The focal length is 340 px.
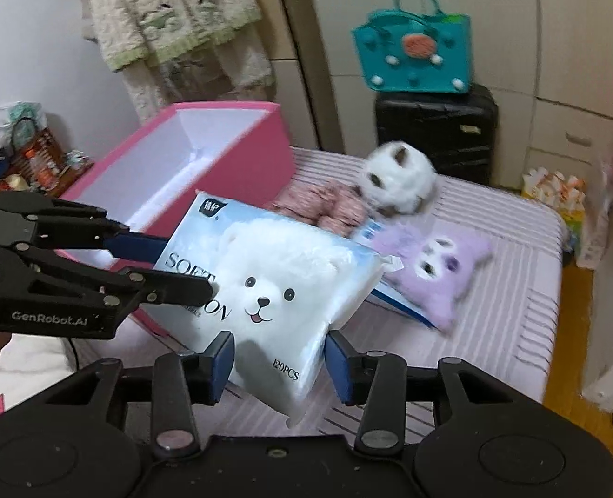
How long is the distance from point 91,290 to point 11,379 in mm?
812

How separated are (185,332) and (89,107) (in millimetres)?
1631

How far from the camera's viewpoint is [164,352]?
32.0 centimetres

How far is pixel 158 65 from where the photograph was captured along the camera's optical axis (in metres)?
0.97

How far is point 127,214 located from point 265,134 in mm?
249

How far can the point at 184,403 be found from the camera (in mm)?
68

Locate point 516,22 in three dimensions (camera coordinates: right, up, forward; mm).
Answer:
(613, 646, 693)

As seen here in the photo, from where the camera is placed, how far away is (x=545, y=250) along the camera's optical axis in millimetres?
318

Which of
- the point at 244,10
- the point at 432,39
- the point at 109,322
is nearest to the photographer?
the point at 109,322

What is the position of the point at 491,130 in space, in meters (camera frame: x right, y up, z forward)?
(0.503, 0.319, 0.803)

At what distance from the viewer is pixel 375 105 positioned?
91.3 cm

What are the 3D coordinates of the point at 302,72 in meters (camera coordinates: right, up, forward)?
(-0.004, 0.524, 0.936)

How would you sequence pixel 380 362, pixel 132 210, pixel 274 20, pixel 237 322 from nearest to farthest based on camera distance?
pixel 380 362, pixel 237 322, pixel 132 210, pixel 274 20

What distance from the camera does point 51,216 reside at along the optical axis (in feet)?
0.56

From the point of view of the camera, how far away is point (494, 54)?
2.650 feet

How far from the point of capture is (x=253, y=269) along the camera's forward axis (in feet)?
0.61

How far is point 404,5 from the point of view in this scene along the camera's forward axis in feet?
2.69

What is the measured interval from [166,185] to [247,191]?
20.6 cm

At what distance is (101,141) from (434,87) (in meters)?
1.48

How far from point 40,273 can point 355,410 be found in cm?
23.8

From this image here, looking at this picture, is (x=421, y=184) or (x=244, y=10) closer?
(x=421, y=184)

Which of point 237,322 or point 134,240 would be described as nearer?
point 237,322
